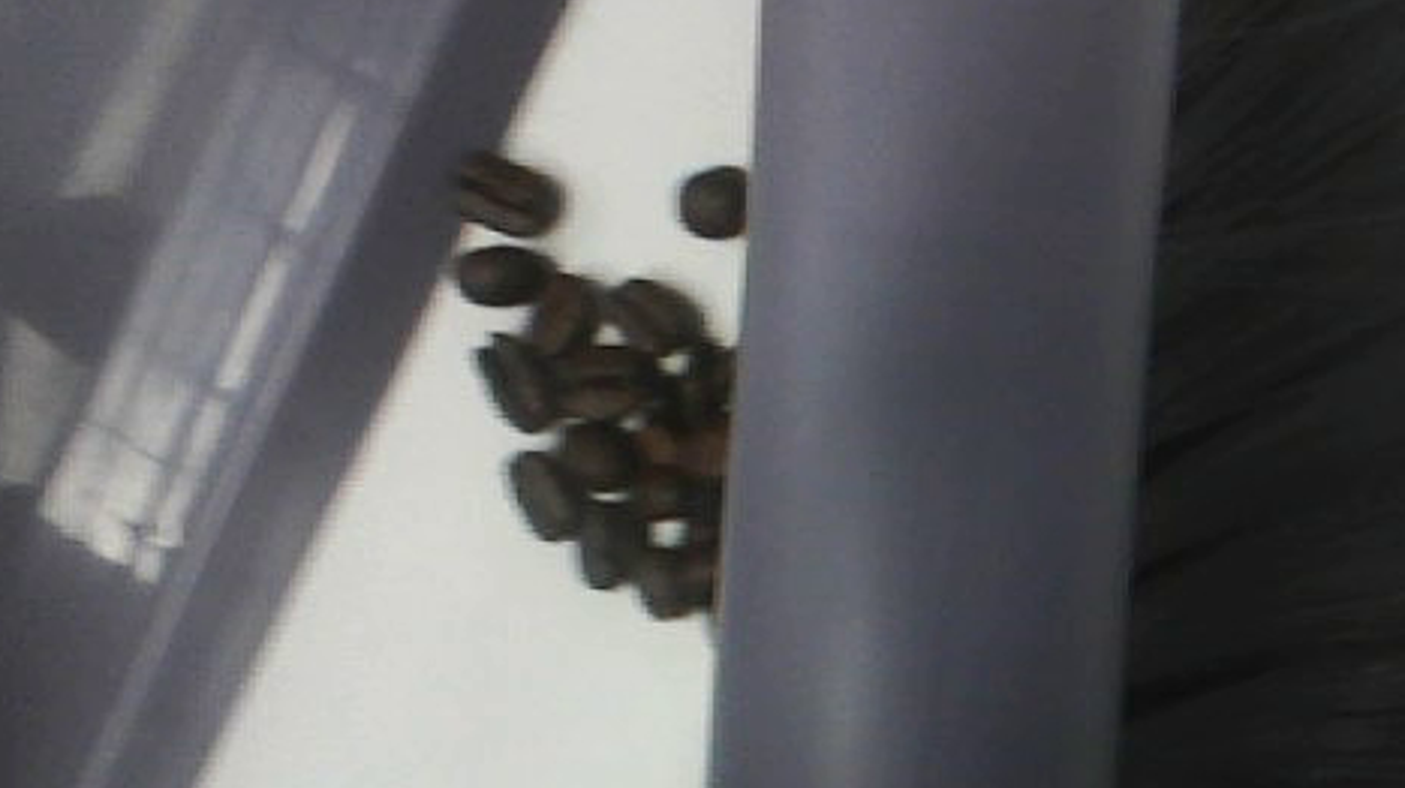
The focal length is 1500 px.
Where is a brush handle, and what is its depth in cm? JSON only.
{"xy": [964, 55], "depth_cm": 9.3}
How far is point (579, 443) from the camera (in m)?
0.156
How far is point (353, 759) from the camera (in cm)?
16.5
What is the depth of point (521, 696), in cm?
16.1
